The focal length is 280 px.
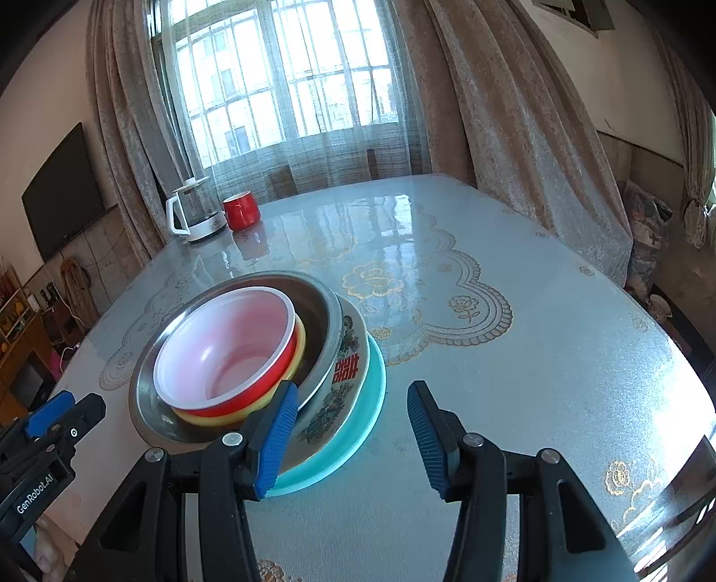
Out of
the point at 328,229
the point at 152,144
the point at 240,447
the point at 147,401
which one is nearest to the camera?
the point at 240,447

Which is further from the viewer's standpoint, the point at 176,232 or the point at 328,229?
the point at 176,232

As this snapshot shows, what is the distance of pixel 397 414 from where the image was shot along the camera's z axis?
195 mm

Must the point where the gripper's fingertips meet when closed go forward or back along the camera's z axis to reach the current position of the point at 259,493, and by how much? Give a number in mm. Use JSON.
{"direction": "back", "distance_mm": 65}

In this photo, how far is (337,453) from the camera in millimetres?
163

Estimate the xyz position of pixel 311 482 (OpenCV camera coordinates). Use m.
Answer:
(-0.026, 0.109, 0.152)

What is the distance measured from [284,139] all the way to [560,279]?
1136mm

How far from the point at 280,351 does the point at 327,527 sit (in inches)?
4.60

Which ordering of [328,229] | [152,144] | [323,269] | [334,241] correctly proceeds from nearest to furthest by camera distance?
[323,269]
[334,241]
[328,229]
[152,144]

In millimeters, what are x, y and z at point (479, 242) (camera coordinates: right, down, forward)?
(198, -109, 385)

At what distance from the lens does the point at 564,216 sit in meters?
0.77

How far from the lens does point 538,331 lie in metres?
0.23

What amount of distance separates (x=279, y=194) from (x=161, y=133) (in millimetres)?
632

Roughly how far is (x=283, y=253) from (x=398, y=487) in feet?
1.36

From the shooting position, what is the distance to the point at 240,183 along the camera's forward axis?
1.02 m

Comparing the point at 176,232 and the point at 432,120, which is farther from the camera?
the point at 432,120

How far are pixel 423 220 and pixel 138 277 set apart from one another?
726 mm

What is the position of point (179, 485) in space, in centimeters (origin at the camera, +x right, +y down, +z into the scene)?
(-5.4, 5.4, 6.1)

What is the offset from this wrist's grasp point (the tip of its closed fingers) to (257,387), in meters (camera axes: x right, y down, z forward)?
(-0.053, 0.004, 0.010)

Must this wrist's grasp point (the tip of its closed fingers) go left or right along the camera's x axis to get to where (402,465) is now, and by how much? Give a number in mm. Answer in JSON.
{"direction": "right", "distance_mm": 33}

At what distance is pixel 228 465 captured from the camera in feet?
0.21

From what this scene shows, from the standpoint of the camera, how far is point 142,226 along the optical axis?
1.00 meters

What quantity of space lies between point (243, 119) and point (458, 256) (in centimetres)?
117.4

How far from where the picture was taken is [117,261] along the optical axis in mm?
1180

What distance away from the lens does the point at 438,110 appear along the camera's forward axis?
76.1 centimetres

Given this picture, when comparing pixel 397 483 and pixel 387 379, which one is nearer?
pixel 397 483

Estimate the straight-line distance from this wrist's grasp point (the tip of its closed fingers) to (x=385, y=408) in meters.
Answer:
0.08
